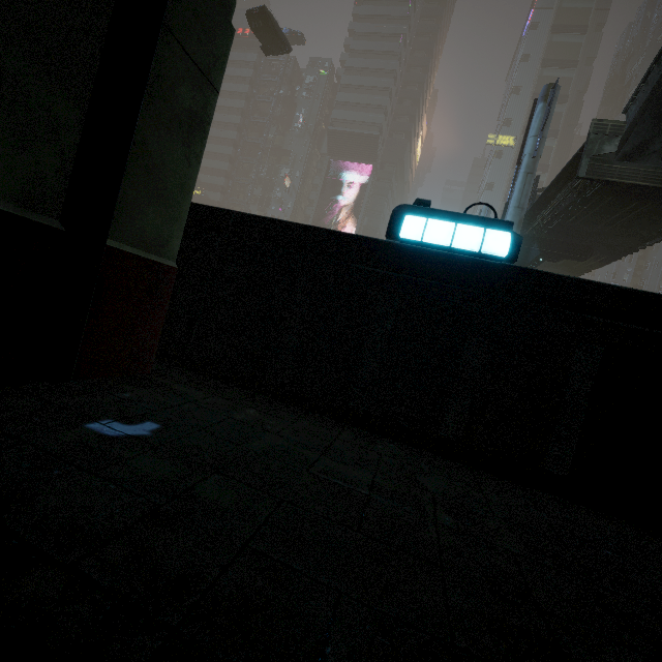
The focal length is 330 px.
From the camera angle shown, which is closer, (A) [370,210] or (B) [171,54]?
(B) [171,54]

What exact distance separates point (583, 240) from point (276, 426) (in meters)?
19.0

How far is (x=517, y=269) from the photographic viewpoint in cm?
324

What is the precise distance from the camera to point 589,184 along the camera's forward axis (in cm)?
1165

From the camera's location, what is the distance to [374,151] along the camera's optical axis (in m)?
56.2

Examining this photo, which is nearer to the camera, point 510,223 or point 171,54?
point 171,54

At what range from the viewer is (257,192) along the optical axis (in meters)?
64.2

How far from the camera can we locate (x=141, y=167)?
2.71 meters

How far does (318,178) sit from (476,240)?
66.1 metres

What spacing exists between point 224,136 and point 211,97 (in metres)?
71.9

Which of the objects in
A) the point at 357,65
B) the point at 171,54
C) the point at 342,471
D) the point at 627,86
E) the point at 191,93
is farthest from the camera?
the point at 627,86

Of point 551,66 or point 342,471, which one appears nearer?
point 342,471

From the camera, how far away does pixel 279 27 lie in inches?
932

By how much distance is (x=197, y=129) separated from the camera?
3.16m

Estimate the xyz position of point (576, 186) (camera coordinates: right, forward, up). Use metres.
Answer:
(9.29, 12.52, 5.46)

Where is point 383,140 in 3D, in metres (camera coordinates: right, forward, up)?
(9.19, 58.25, 33.58)

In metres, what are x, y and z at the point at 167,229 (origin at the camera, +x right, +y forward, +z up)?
(-1.55, 3.13, 0.96)

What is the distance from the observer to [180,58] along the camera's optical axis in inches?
110

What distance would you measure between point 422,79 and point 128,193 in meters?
73.8

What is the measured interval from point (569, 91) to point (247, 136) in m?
57.5

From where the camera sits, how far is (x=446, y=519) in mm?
2027

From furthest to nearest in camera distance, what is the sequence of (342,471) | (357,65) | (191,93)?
(357,65) > (191,93) > (342,471)

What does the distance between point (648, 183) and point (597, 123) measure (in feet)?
8.19
